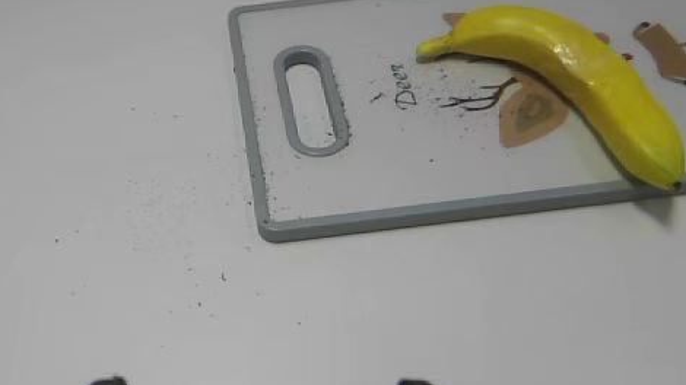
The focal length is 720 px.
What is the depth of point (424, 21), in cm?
52.8
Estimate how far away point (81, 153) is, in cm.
47.6
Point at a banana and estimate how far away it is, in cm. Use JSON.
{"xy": [600, 82], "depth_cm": 43.3}
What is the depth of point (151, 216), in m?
0.44
